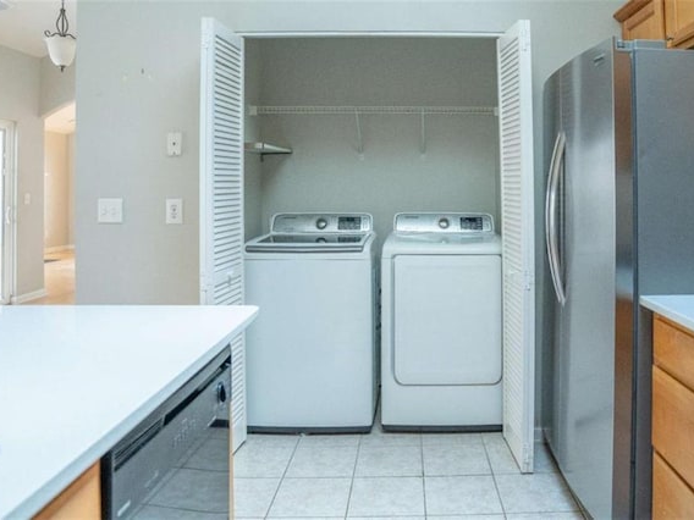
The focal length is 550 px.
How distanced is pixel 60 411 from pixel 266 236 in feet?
8.13

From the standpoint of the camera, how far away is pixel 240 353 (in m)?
2.73

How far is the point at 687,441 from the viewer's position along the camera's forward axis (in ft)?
4.89

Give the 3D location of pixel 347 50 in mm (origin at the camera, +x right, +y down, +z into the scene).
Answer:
(4, -1369, 3621)

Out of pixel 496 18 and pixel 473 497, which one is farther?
pixel 496 18

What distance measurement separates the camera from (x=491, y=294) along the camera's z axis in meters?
2.77

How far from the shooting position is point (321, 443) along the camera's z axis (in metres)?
2.78

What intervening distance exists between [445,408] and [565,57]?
1.82m

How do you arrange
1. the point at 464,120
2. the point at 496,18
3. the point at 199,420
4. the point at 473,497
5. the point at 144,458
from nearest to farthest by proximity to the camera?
the point at 144,458 < the point at 199,420 < the point at 473,497 < the point at 496,18 < the point at 464,120

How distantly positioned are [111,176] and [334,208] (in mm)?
1401

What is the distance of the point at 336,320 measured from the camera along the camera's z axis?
2.83 metres

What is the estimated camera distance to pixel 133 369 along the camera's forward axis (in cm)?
105

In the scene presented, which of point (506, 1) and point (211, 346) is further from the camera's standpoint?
point (506, 1)

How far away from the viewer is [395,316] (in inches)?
111

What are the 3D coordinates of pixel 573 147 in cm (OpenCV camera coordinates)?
(85, -42, 206)

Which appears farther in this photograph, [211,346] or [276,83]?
[276,83]

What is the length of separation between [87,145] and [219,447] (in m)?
2.08

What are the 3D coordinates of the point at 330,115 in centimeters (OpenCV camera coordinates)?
(-11, -95, 362)

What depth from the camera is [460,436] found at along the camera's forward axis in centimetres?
284

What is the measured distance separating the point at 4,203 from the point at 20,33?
190 centimetres

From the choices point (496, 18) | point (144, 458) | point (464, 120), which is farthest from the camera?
point (464, 120)

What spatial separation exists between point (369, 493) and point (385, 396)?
0.65 metres

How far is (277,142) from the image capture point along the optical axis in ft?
12.0
